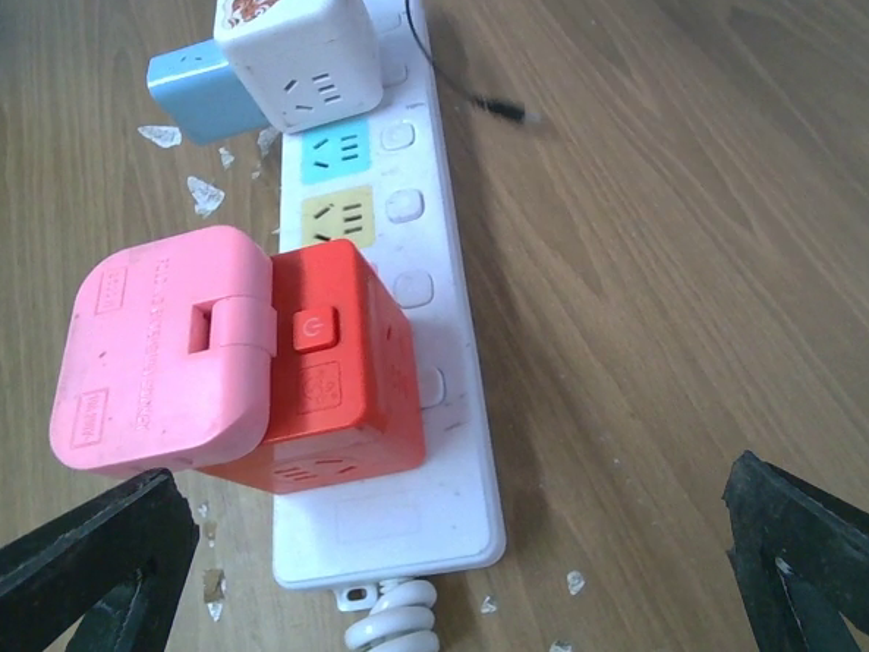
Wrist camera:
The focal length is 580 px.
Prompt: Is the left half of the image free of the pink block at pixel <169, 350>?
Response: No

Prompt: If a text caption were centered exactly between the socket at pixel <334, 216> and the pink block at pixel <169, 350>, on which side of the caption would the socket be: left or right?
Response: Right

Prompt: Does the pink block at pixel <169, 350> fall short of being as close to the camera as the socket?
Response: No

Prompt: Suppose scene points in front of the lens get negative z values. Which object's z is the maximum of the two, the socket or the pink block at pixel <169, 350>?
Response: The pink block

